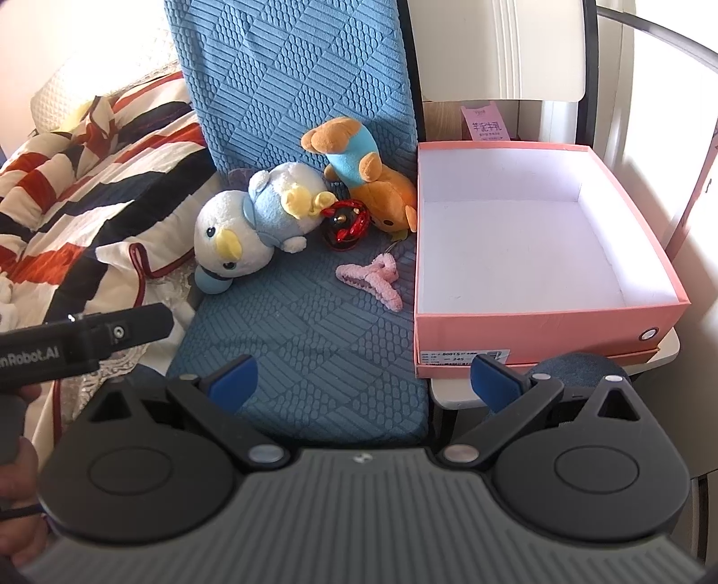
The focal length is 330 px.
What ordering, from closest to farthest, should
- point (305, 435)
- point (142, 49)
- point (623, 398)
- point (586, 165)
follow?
point (623, 398)
point (305, 435)
point (586, 165)
point (142, 49)

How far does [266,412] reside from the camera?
1.136 feet

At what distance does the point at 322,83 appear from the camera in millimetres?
430

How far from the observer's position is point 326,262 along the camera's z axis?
498 millimetres

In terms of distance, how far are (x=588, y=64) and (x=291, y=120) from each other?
50.6cm

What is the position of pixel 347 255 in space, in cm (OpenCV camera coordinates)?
(-2.9, -5.0, 50.7)

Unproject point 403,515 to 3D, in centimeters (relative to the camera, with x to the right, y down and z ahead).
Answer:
(0.6, 3.6, 4.3)

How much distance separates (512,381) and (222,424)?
84mm

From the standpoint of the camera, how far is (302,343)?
1.312 ft

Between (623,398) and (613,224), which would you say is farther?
(613,224)

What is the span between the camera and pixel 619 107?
46.2 cm

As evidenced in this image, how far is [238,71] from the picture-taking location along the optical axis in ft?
1.386

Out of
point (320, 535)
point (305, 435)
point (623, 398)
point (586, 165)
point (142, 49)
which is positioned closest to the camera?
point (320, 535)

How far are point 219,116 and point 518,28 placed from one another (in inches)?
19.96

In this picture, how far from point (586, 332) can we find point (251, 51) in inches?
22.77

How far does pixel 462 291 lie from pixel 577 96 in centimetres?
40.1

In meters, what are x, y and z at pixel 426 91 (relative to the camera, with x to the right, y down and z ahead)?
(0.095, -0.309, 0.451)

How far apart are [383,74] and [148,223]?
1.412ft

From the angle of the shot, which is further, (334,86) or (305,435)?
(334,86)

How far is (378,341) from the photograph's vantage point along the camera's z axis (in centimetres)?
38.7

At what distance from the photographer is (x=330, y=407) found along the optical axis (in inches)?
13.37

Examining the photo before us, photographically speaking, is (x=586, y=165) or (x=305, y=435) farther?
(x=586, y=165)

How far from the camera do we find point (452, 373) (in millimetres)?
332
